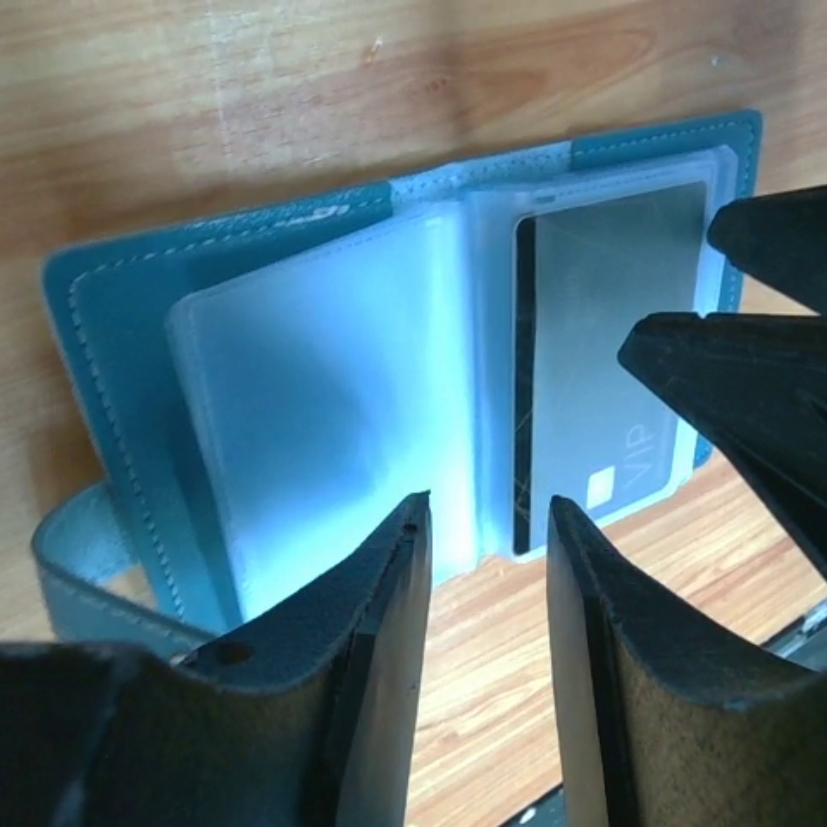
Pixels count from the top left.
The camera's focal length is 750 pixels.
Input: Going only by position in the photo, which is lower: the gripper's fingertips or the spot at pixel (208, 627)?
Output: The spot at pixel (208, 627)
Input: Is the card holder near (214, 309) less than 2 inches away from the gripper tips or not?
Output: Nope
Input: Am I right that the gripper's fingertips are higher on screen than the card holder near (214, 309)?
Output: Nope
